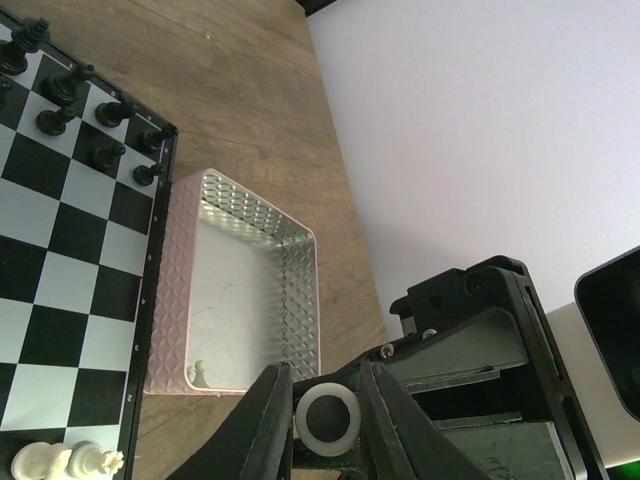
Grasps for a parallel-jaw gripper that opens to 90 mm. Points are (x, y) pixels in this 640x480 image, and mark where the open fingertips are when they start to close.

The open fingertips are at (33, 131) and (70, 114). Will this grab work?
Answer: Yes

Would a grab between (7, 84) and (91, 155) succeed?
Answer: Yes

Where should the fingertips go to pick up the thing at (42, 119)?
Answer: [[46, 141], [60, 103]]

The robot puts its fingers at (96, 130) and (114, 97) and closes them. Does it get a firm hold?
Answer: Yes

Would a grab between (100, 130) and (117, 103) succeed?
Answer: Yes

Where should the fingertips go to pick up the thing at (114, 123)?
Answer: [[87, 98], [129, 133]]

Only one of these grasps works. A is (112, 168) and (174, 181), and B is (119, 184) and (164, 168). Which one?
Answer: B

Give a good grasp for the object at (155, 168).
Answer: [[131, 153], [155, 197]]

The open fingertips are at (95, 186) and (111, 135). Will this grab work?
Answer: Yes

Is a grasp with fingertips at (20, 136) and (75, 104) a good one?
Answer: No

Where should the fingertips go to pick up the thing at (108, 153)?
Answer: [[102, 136], [104, 183]]

